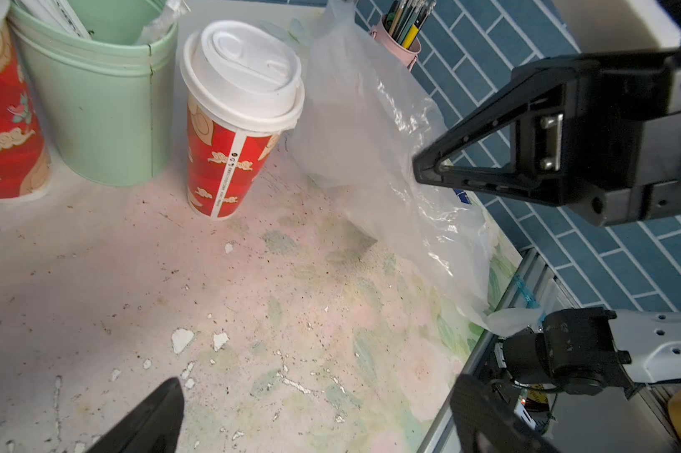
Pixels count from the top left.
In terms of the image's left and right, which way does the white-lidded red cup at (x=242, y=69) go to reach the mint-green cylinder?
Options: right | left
left
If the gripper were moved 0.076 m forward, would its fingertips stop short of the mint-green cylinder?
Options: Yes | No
Yes
